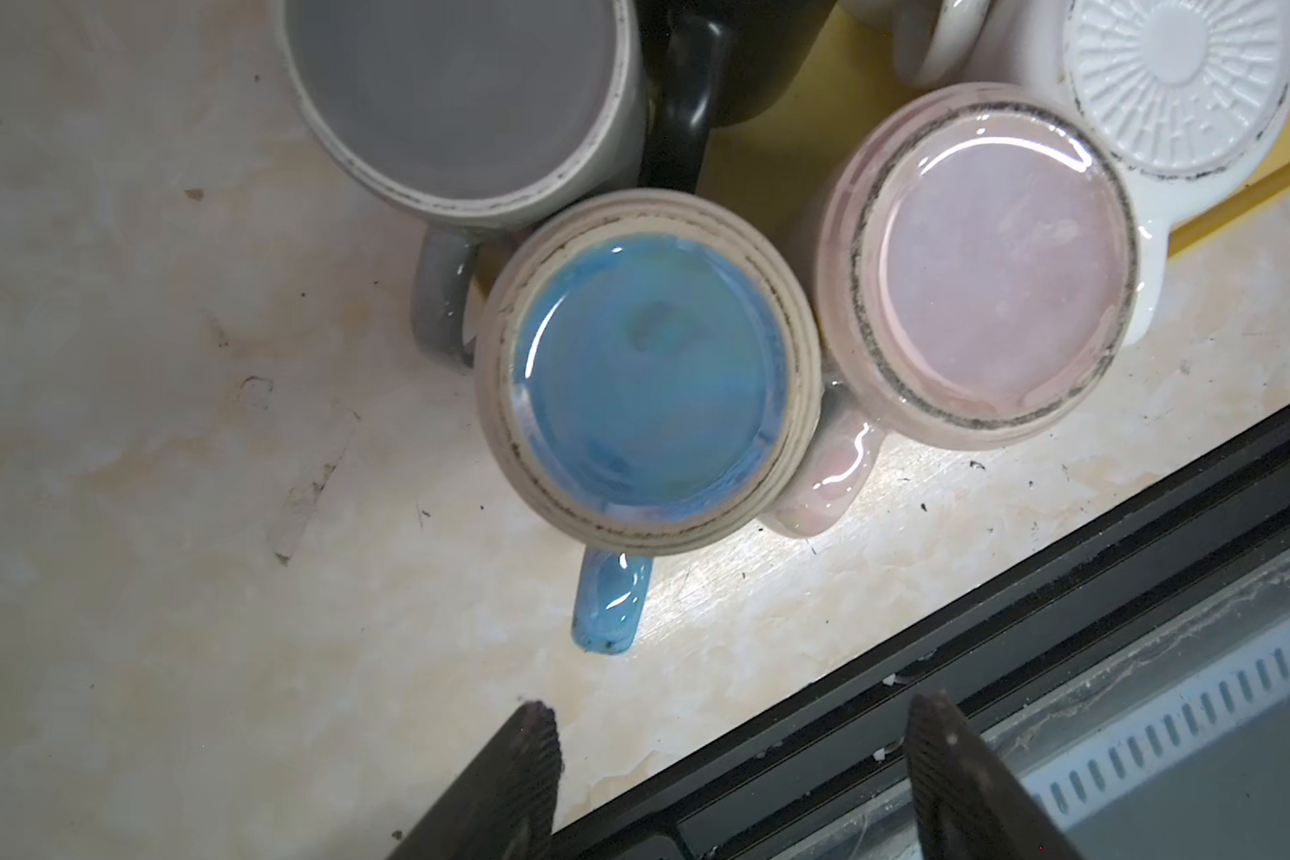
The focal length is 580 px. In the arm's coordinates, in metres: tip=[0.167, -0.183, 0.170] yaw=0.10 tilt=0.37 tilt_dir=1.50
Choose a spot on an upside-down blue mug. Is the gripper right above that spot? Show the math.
Upside-down blue mug: pixel (651, 365)
Where the gripper would land: (696, 492)
Offset right in the image ~ -0.013 m
Offset up in the image ~ 0.057 m
Image right, in the arm's axes = (cos(yaw), sin(yaw)) = (cos(0.10), sin(0.10)) = (0.995, 0.100)
Image up, in the arm's axes = (-sin(yaw), cos(yaw)) = (-0.100, 0.995)
Move = offset right * image right + offset up * image up = -0.013 * (0.995, 0.100) + 0.057 * (-0.100, 0.995) = (-0.019, 0.055) m
Goal = tip + move = (0.167, -0.183) + (-0.019, 0.055) = (0.148, -0.128) m
Distance to move = sqrt((-0.019)**2 + 0.055**2) = 0.058 m
Lined up (within 0.02 m)? 0.058 >= 0.02, so no
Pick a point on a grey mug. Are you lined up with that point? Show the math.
Grey mug: pixel (455, 57)
Where the gripper would land: (696, 492)
Offset right in the image ~ -0.055 m
Offset up in the image ~ 0.119 m
Image right, in the arm's axes = (cos(yaw), sin(yaw)) = (cos(0.10), sin(0.10)) = (0.995, 0.100)
Image up, in the arm's axes = (-sin(yaw), cos(yaw)) = (-0.100, 0.995)
Move = offset right * image right + offset up * image up = -0.055 * (0.995, 0.100) + 0.119 * (-0.100, 0.995) = (-0.067, 0.113) m
Goal = tip + move = (0.167, -0.183) + (-0.067, 0.113) = (0.100, -0.070) m
Distance to move = sqrt((-0.067)**2 + 0.113**2) = 0.131 m
Lined up (within 0.02 m)? 0.131 >= 0.02, so no
